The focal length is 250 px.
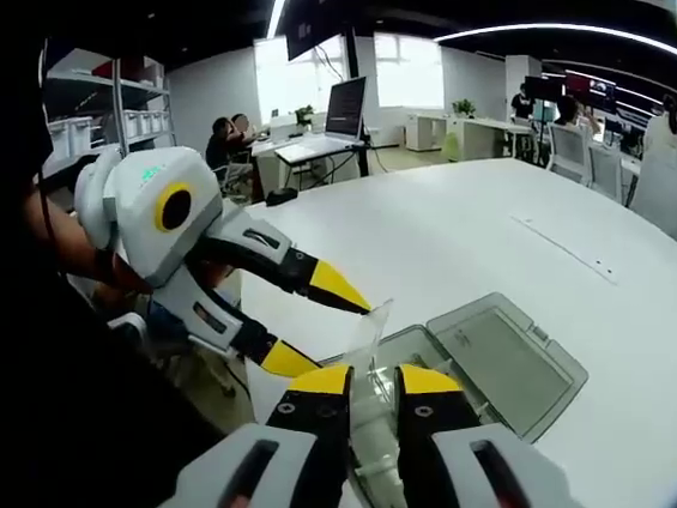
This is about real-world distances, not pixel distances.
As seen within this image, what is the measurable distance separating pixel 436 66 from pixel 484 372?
5961 mm

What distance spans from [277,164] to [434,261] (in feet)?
7.053

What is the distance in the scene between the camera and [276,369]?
0.430 ft

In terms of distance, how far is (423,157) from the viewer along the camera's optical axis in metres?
4.066

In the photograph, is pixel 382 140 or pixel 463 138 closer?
pixel 463 138

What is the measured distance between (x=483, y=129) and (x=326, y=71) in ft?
9.772

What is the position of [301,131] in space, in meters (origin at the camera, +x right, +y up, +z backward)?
(-0.453, 1.406, -2.659)

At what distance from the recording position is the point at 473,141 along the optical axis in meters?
3.509

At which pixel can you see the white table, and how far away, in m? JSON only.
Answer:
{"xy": [477, 225], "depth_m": 0.471}

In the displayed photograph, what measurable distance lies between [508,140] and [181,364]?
202.65 inches

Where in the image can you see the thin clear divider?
(374, 328)

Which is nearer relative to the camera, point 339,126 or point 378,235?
point 378,235

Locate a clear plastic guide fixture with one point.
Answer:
(373, 412)

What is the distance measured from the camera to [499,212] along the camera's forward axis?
1.659ft

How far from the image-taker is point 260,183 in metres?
2.696

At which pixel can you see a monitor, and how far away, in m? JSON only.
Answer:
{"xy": [345, 106], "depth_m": 0.851}

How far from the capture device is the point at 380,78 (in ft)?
13.347

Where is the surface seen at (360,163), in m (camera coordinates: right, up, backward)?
(0.087, 0.385, -1.029)

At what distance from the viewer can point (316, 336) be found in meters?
0.304

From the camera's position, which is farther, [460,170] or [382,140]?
[382,140]

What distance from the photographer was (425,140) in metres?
4.312
